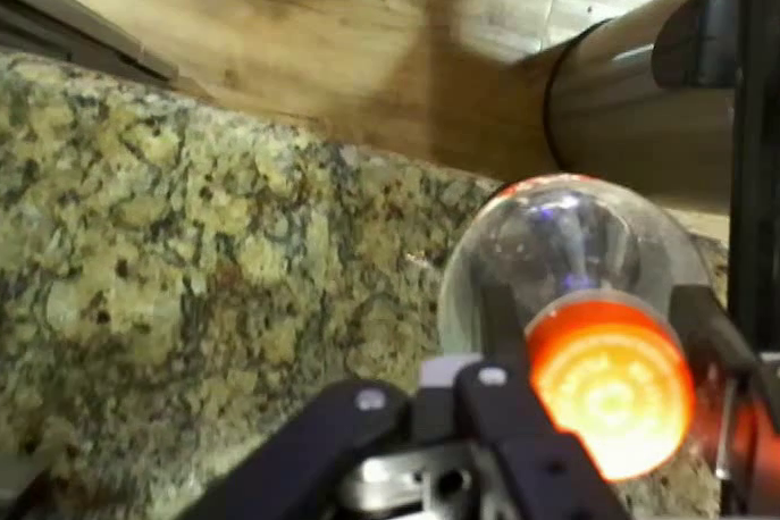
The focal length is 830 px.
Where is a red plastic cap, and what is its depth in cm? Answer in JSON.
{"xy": [614, 396], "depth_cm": 15.0}
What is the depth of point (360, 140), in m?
1.270
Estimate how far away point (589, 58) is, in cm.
112.8
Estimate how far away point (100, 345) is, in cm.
42.3
